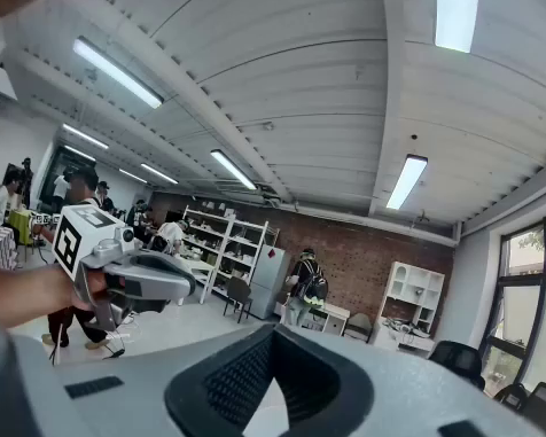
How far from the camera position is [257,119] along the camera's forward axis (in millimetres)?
2139

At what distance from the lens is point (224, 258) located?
168.71 inches

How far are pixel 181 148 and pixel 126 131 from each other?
154.0 cm

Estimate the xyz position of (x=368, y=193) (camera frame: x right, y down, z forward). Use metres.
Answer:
(1.775, -0.497, 2.975)

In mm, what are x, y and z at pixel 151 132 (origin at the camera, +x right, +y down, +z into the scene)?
(-2498, -1848, 3018)

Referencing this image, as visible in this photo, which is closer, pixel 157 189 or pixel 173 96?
pixel 173 96

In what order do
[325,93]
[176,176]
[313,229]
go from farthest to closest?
[176,176] → [313,229] → [325,93]

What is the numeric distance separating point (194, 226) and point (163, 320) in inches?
124.83

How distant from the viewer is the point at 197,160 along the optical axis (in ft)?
13.200

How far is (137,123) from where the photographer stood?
268.7 cm

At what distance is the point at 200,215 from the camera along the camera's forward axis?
17.183 ft

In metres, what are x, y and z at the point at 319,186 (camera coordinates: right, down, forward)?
(0.949, -0.669, 3.471)

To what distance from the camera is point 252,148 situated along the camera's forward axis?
2.829m

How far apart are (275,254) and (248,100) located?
275.8 cm

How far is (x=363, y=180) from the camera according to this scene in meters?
2.671

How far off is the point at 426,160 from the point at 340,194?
2232 millimetres

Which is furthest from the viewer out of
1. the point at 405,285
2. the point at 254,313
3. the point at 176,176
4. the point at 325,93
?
the point at 176,176

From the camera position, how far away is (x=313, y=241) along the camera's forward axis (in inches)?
154.14

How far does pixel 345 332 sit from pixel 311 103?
3.594m

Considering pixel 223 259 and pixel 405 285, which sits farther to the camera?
pixel 223 259

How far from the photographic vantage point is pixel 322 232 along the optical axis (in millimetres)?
3891

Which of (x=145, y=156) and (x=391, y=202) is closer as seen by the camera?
(x=391, y=202)

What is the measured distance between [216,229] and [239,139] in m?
3.154
